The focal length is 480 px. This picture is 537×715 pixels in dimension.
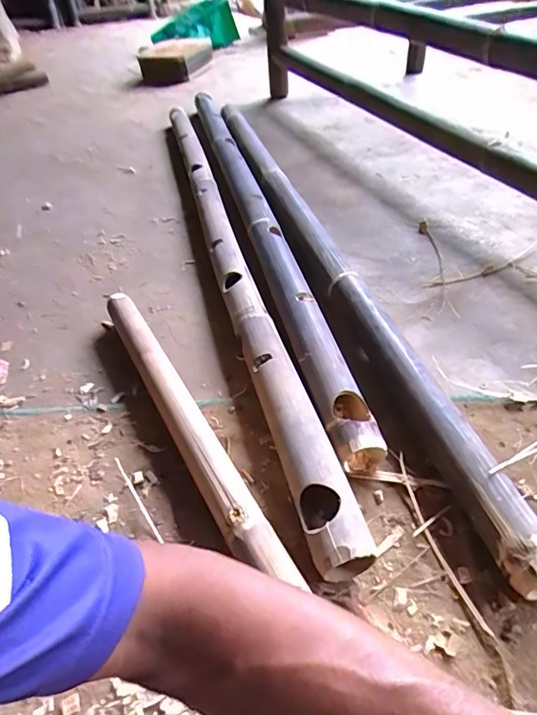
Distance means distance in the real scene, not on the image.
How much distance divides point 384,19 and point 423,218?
466mm

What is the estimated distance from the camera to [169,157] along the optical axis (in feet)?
4.58

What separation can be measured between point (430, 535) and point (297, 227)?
2.214 feet

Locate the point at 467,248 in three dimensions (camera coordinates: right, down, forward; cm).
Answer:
(41.7, -22.7, 101.1)

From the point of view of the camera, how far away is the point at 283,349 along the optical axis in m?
0.74

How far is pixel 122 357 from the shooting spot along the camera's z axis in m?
0.83

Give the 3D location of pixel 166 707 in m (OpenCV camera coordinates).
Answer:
(-0.100, 0.346, 0.476)

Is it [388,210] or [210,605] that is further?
[388,210]

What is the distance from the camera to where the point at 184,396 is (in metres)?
0.71

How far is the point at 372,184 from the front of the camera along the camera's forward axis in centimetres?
122.0

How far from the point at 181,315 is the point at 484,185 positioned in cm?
84.4

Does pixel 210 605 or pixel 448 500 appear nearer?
pixel 210 605

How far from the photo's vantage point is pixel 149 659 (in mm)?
245

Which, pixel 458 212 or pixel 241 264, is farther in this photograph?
pixel 458 212

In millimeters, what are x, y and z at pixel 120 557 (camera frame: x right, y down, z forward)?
(-73, 99, 238)

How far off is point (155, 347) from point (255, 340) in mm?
161

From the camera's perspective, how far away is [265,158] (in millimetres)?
1195

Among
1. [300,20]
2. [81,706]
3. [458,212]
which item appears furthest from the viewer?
[300,20]

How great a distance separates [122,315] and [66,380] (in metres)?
0.15

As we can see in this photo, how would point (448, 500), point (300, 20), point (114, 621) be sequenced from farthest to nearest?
point (300, 20), point (448, 500), point (114, 621)

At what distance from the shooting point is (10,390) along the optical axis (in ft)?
2.65

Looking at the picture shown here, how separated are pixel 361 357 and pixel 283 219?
40.2 cm

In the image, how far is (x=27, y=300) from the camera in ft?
3.14
